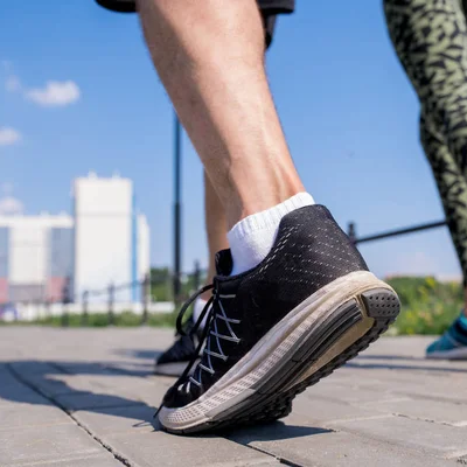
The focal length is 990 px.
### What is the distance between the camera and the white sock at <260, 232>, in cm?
107.1 centimetres

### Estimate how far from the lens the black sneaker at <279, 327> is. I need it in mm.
1033 millimetres

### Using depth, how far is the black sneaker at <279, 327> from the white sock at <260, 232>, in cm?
10.8 centimetres

